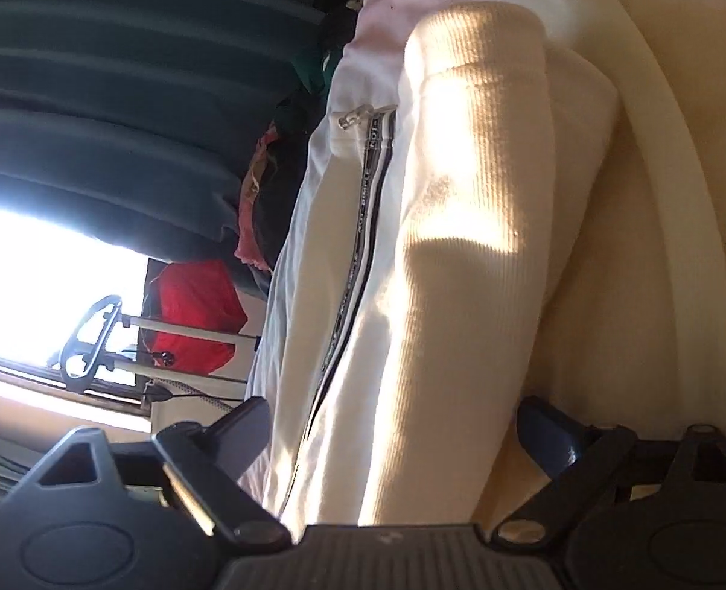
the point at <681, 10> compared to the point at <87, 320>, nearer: point at <681, 10>
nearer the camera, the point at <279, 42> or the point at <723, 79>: point at <723, 79>
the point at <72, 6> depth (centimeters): 104.4
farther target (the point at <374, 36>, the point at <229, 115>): point at <229, 115>
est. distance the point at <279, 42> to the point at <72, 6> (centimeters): 77.8
